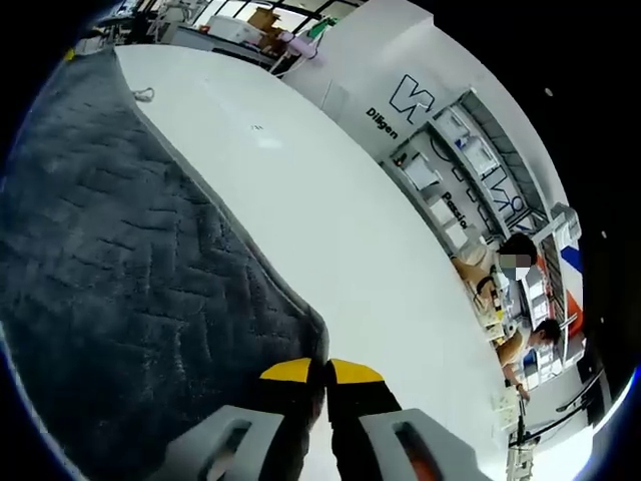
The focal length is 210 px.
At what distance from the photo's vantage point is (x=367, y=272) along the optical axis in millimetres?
232

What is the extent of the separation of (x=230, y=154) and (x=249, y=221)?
0.093 metres

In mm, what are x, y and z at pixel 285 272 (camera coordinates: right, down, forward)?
(-26, 10, 152)

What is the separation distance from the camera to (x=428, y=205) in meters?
1.908

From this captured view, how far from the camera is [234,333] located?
0.094 metres

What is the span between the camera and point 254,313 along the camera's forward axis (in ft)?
0.355

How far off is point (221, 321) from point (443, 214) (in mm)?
2314

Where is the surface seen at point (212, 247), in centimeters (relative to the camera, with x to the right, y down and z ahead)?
(-6.3, -0.7, 11.0)

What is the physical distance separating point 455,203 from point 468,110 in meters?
1.266

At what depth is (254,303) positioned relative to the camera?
0.366 feet

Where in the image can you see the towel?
(120, 271)

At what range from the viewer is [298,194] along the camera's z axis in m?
0.227

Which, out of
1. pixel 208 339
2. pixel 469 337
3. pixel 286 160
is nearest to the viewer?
pixel 208 339

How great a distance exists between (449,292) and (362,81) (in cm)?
273.5

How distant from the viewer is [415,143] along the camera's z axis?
214.1 centimetres

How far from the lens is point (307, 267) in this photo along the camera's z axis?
172 millimetres

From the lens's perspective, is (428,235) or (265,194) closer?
(265,194)

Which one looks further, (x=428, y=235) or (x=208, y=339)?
(x=428, y=235)
